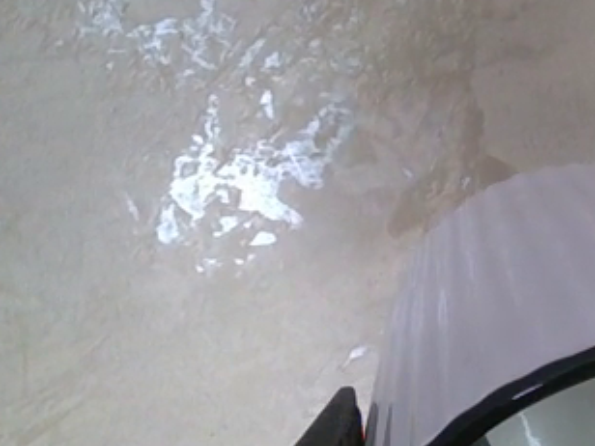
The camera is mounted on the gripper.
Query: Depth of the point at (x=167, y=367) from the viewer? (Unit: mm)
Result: 307
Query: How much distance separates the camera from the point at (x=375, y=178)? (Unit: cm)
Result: 28.9
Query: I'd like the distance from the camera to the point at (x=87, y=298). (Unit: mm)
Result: 304
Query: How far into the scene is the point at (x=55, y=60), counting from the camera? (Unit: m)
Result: 0.292
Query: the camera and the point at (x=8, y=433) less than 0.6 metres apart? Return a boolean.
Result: true
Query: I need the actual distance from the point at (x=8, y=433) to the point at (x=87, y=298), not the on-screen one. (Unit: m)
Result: 0.059
